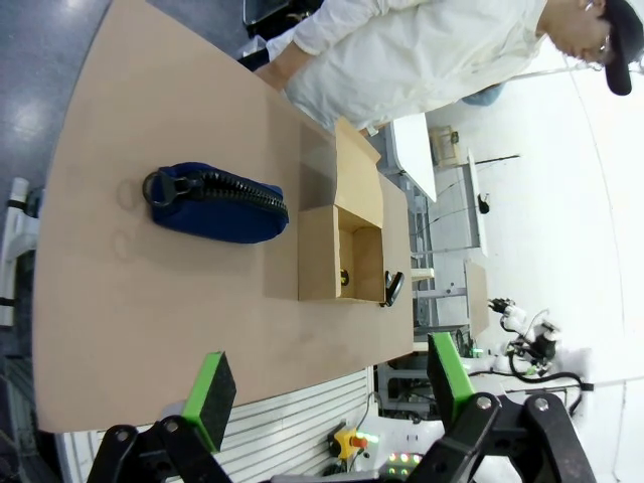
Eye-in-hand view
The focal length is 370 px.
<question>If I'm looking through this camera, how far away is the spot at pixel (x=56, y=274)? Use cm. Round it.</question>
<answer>About 32cm from the camera.</answer>
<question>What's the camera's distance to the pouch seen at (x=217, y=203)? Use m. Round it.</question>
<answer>I'd estimate 0.45m.</answer>
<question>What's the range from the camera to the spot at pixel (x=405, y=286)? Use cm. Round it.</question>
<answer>The spot at pixel (x=405, y=286) sits about 124cm away.</answer>
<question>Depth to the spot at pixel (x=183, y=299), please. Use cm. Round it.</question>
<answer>The spot at pixel (x=183, y=299) sits about 47cm away.</answer>
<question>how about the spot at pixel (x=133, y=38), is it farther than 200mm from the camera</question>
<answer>Yes.</answer>
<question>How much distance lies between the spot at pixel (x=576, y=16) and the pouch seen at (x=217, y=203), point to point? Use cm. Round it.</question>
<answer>It's about 84cm.</answer>
